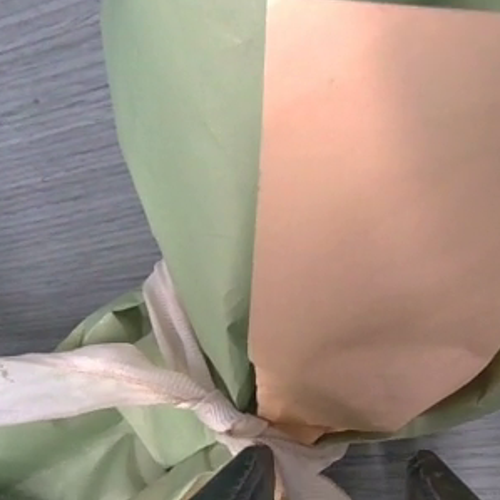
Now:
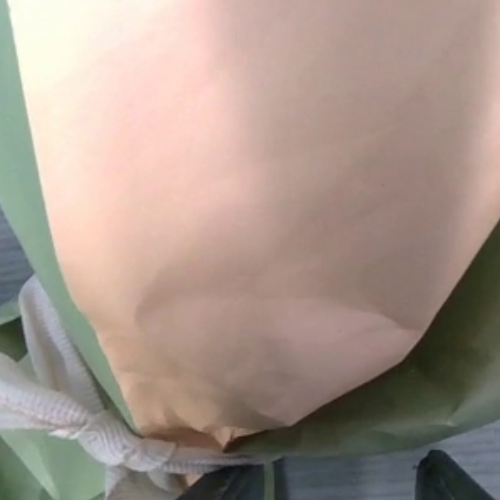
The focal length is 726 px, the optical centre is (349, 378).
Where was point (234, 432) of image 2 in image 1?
moved
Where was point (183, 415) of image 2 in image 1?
moved
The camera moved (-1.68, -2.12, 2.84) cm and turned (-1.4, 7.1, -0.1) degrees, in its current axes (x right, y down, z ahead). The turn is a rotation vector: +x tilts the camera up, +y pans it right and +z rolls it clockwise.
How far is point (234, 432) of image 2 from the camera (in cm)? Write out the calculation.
Same point in image 1: it moved, so can't triangulate
Depth by eye ≈ 13.4 cm
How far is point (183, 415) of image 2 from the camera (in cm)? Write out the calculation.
Same point in image 1: it moved, so can't triangulate
Depth by eye ≈ 12.9 cm
